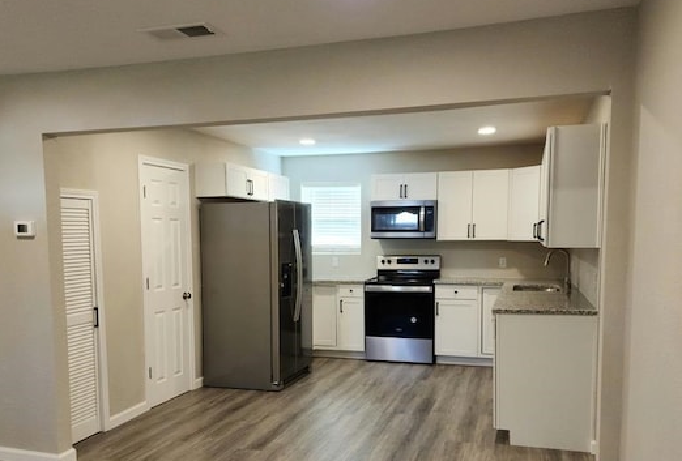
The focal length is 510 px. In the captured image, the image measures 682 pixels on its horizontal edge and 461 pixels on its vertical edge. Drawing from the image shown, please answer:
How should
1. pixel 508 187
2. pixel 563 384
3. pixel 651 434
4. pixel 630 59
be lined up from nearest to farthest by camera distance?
pixel 651 434 → pixel 630 59 → pixel 563 384 → pixel 508 187

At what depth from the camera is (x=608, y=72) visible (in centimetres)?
235

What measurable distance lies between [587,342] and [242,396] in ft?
9.80

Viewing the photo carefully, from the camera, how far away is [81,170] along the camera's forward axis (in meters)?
3.67

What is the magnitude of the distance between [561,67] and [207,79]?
1841 mm

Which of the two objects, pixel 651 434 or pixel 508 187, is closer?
pixel 651 434

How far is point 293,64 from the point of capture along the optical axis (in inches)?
109

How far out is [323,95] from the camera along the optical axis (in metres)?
2.73

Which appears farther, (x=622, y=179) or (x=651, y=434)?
(x=622, y=179)

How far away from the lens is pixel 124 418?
13.2ft

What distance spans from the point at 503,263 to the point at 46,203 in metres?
4.71

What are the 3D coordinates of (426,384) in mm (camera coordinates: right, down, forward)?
(837, 1514, 5014)

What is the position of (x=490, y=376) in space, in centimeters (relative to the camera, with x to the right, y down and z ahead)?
(152, 149, 523)

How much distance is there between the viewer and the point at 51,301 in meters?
3.21

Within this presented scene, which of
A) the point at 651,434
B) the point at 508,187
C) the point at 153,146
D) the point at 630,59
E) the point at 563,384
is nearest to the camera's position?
the point at 651,434

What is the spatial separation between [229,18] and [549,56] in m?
1.49

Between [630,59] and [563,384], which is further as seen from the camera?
[563,384]

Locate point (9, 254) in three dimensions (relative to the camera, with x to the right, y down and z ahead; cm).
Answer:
(-215, 15, 328)

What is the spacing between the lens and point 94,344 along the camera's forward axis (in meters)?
3.78

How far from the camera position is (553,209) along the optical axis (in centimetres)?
310

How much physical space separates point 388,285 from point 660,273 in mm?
4019

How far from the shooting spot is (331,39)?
265cm

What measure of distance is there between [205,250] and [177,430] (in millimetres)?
1763
